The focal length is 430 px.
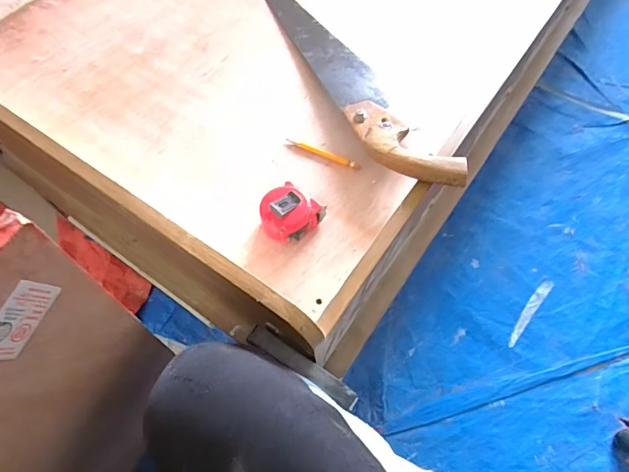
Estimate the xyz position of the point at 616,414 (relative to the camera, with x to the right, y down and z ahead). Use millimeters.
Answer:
(520, 307, 747)

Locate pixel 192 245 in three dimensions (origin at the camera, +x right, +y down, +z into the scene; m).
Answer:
(-0.121, 0.010, 0.432)

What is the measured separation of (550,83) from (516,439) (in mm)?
869

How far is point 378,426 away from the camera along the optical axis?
2.488ft

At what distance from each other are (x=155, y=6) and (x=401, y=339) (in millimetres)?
737

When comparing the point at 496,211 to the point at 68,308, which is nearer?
the point at 68,308

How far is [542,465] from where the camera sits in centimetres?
72.0

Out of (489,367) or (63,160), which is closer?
(63,160)

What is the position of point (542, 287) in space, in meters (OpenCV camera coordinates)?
(0.460, 0.104, 0.877)

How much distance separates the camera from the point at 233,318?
556mm

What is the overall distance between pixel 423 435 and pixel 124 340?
568 millimetres

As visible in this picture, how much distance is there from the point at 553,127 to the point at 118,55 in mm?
967

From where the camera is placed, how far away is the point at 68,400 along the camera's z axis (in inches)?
13.83

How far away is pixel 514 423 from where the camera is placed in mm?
759

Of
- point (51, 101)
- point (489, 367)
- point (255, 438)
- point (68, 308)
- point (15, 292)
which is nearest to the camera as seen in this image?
point (15, 292)

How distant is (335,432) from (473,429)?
0.499m

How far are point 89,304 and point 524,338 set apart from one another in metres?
0.784

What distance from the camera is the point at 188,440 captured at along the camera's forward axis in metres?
0.338

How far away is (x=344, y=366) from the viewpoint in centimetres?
52.5

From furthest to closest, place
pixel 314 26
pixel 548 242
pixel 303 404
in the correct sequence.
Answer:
pixel 548 242
pixel 314 26
pixel 303 404

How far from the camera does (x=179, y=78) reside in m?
0.647

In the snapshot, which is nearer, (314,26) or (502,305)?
(314,26)

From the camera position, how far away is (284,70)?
0.655 meters
